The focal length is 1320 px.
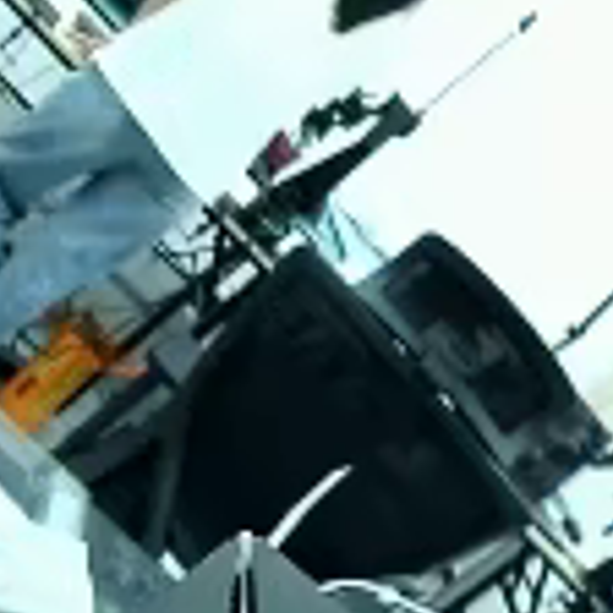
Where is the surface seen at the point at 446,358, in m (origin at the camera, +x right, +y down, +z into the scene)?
(0.184, 0.069, 1.744)

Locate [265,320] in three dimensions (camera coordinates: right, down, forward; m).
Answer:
(-0.056, 0.019, 1.780)

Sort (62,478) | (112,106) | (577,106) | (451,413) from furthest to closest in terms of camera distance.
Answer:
(577,106) → (112,106) → (451,413) → (62,478)

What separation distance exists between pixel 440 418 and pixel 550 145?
3526 millimetres

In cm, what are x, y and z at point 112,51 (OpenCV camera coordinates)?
(-34.4, -45.0, 233.8)

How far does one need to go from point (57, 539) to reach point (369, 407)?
746 mm

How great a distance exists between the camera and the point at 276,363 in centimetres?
178.3

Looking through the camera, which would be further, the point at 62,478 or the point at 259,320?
the point at 259,320

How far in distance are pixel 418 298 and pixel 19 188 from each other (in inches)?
40.16

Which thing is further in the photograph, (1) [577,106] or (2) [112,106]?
(1) [577,106]

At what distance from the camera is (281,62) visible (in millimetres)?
2337

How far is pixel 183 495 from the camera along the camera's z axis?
183.7 centimetres

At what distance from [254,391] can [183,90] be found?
2.449 feet

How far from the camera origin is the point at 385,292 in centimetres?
176.4

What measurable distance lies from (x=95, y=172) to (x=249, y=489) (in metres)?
0.88

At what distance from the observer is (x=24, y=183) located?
2.46 meters

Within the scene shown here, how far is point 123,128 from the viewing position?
93.64 inches

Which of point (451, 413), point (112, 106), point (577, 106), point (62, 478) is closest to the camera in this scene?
point (62, 478)

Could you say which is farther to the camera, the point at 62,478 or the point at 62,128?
the point at 62,128

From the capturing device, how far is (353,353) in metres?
1.76

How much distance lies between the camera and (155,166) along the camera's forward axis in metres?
2.41

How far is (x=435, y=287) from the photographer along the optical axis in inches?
68.65

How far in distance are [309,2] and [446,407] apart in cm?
88.6
